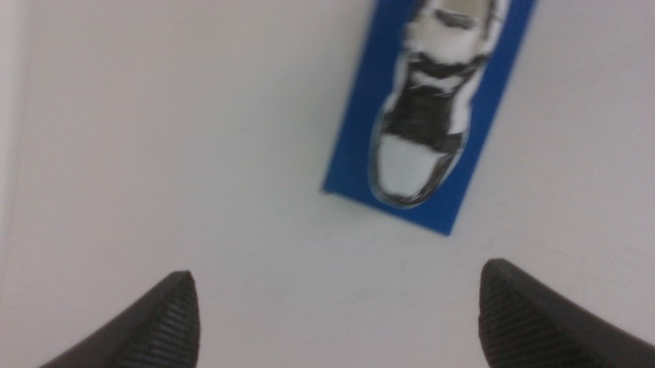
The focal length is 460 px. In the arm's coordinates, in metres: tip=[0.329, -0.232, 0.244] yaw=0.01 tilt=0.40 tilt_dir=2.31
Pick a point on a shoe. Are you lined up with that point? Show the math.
Shoe: at (453, 29)
Going straight down, the gripper lands at: (417, 207)
Gap right in the image ≈ 0.026 m
Gap up in the image ≈ 0.100 m
Image right, in the arm's axes = (cos(yaw), sin(yaw)) = (cos(0.01), sin(0.01)) = (1.000, 0.010)
Image up, in the arm's axes = (-sin(yaw), cos(yaw)) = (-0.010, 1.000)
Move = gap right × image right + gap up × image up = 0.026 × (1.000, 0.010) + 0.100 × (-0.010, 1.000) = (0.025, 0.100) m
New position = tip + move = (0.329, -0.232) + (0.025, 0.100) = (0.354, -0.132) m
Length of the move = √(0.025² + 0.100²) = 0.103 m
Lined up (within 0.02 m)? 0.103 ≥ 0.02, so no
